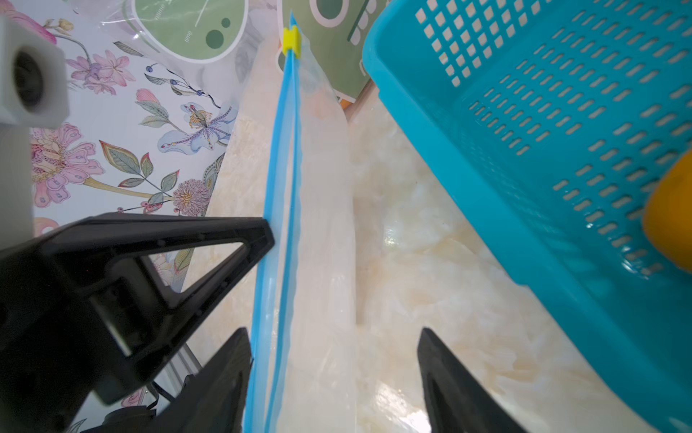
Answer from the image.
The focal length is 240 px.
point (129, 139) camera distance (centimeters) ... 53.2
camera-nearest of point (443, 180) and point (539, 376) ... point (443, 180)
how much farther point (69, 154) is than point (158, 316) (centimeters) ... 36.2
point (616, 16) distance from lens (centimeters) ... 17.6
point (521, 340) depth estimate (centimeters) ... 16.8
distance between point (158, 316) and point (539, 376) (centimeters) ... 22.5
